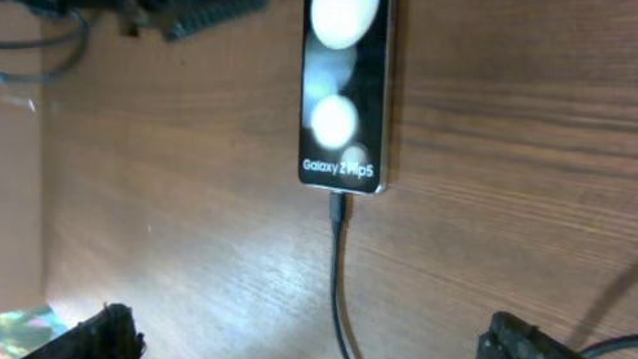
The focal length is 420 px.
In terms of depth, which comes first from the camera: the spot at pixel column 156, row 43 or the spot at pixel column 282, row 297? The spot at pixel column 282, row 297.
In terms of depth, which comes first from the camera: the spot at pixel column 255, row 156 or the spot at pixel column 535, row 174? The spot at pixel column 535, row 174.
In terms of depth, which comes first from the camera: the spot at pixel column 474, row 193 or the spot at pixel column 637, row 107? The spot at pixel column 637, row 107.
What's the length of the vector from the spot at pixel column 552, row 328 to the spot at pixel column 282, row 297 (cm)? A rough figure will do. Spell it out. Nineteen centimetres.
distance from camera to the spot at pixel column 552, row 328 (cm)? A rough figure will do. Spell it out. Nineteen centimetres.
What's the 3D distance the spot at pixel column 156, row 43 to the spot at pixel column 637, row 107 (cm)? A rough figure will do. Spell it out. Forty-four centimetres.
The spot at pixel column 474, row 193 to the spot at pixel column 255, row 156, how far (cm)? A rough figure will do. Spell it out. Eighteen centimetres.
